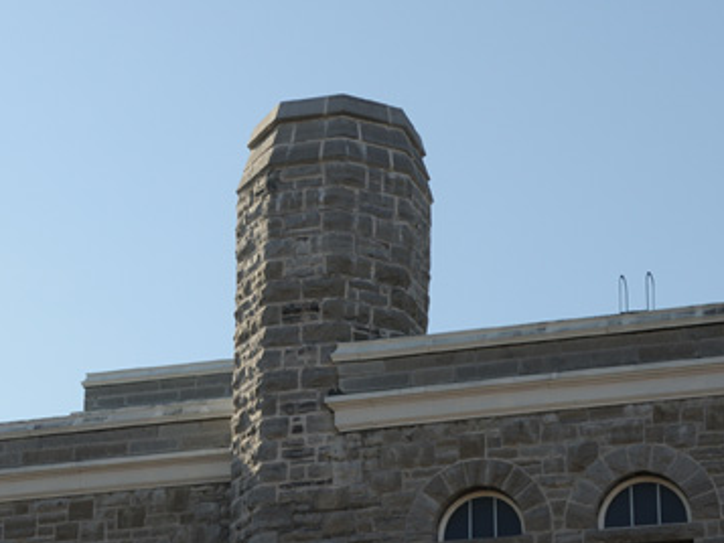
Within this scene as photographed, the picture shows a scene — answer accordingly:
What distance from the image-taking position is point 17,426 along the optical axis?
2206cm

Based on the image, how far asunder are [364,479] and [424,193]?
3676mm

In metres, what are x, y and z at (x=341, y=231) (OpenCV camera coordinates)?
(-0.21, -0.40, 20.67)

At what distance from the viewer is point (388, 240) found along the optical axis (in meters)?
21.0

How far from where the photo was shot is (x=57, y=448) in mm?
21814

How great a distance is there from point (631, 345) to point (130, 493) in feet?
18.5

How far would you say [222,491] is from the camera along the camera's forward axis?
21.0 metres

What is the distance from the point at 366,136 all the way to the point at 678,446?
190 inches

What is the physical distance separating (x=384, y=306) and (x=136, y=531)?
3.55m

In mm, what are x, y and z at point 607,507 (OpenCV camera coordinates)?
(2274, 2193, 18911)

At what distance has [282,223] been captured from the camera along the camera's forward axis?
20877mm

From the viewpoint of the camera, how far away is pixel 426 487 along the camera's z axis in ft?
63.7

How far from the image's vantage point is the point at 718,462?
18.5m

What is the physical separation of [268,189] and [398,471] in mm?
3433

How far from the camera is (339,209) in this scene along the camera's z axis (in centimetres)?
2075

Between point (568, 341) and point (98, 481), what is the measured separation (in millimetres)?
5405

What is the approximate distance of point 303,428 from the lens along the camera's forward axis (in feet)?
65.7

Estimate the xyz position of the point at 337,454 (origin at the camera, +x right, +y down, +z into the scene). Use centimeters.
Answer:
(-24, 179, 1982)
